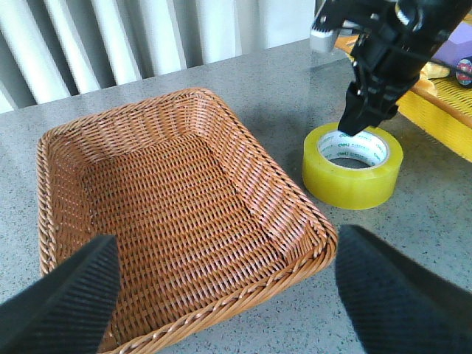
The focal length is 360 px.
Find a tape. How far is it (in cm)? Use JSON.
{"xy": [343, 187], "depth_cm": 40.4}
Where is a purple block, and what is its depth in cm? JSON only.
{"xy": [456, 48], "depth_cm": 60.4}
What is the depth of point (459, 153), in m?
0.456
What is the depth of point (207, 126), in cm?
51.7
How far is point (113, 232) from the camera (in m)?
0.405
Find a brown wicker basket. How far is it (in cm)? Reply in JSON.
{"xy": [166, 173], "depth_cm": 47.3}
